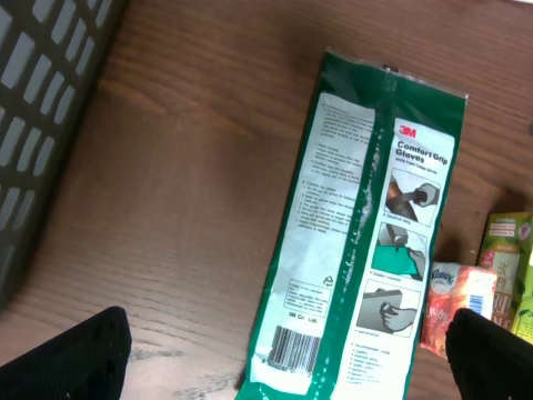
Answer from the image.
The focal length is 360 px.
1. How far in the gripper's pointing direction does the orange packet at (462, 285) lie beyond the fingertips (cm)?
14.6
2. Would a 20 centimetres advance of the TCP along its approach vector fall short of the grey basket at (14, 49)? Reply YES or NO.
NO.
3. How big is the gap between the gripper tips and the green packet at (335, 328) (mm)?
204
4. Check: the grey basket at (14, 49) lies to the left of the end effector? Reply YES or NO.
YES.
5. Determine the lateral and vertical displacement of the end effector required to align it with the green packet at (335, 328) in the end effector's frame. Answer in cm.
right by 4.0, then down by 14.3
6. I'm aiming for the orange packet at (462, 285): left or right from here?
right
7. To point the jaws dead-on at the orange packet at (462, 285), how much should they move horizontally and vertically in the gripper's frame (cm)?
right by 13.4, then down by 10.5
